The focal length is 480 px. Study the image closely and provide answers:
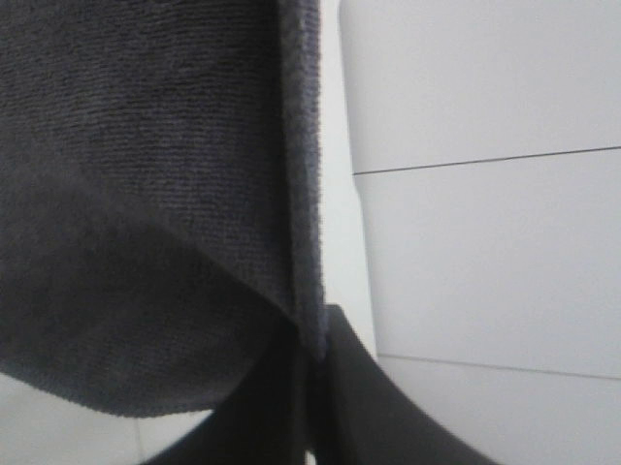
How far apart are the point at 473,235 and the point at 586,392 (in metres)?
0.286

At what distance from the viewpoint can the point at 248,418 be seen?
0.071m

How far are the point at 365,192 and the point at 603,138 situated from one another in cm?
37.2

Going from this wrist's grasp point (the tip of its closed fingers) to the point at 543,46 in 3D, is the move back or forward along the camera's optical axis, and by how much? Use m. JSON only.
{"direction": "forward", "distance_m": 0.546}

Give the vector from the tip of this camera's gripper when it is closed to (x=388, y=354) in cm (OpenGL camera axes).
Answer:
(15.1, -23.7, -82.3)

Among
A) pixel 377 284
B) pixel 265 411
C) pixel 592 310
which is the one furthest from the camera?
pixel 377 284

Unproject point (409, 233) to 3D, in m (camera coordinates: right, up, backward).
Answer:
(0.174, -0.032, -0.851)

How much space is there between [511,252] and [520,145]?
6.58 inches

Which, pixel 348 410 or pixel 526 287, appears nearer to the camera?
pixel 348 410

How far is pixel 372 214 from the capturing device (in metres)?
0.882

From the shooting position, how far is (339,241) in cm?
85.0

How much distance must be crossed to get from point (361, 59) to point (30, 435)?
67.7 centimetres

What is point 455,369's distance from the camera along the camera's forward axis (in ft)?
2.840

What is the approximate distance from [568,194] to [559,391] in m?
0.317

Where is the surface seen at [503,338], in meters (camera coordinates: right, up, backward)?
(0.318, -0.203, -0.808)

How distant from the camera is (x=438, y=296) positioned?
0.854 metres

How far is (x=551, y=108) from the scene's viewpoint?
2.236ft

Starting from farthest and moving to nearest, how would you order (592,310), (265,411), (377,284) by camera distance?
(377,284) > (592,310) > (265,411)

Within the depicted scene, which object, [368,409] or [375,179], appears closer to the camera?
[368,409]

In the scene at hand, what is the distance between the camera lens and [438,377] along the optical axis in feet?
2.938

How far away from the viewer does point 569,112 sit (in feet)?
2.203

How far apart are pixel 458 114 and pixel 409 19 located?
164mm

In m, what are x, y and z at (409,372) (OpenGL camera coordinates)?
(0.190, -0.300, -0.931)

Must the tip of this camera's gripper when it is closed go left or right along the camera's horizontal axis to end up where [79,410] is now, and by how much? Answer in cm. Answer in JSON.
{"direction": "left", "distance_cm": 20.1}

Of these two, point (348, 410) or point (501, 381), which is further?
point (501, 381)

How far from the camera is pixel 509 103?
0.708 metres

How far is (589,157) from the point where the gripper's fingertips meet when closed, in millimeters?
678
